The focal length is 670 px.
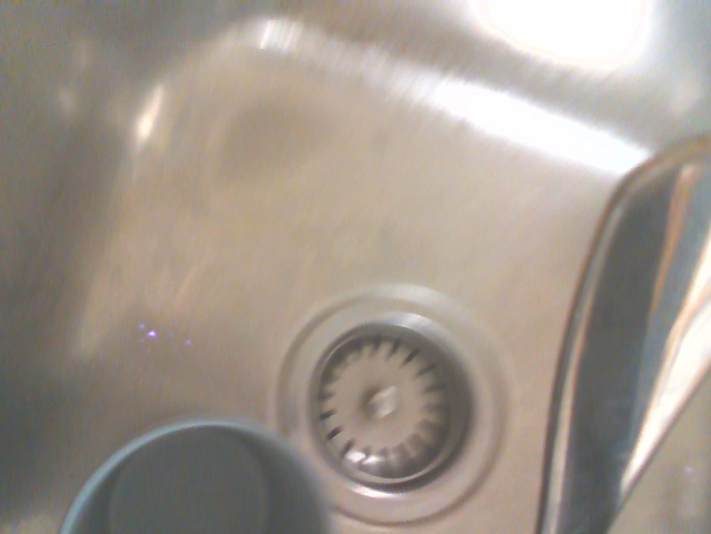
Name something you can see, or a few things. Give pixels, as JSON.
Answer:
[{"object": "drain", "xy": [383, 402]}, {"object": "cup", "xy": [193, 480]}, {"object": "spoon", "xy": [640, 366]}]

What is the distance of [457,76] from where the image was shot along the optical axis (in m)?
0.38

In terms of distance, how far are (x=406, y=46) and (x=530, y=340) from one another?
179 mm

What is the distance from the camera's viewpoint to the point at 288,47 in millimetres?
373

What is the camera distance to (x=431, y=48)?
37.9 cm

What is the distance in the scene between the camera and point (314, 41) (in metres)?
0.37

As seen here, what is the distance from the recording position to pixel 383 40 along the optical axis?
1.234 ft

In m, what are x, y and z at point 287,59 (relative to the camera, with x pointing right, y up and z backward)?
(-0.038, 0.111, -0.372)

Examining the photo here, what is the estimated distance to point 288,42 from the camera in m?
0.37

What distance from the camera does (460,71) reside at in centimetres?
38.2

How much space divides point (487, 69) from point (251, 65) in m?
0.13

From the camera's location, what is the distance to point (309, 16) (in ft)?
1.22

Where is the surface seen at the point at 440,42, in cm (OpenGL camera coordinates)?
(4.7, 12.2, -37.9)
